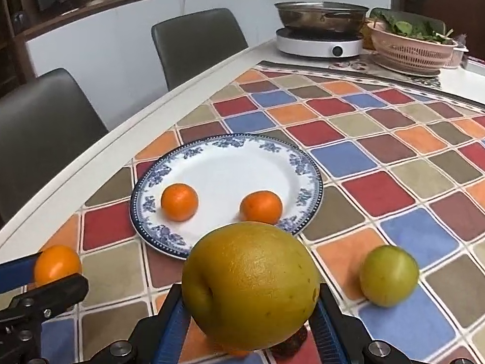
**Question:** What's the depth to the pear near (251, 285) (cm)?
**Answer:** The distance from the camera to the pear near (251, 285) comes out to 8.7 centimeters.

**Question:** gripper aperture needed for the pear near (251, 285) (cm)?
**Answer:** In reality, the pear near (251, 285) is 4.4 centimeters wide.

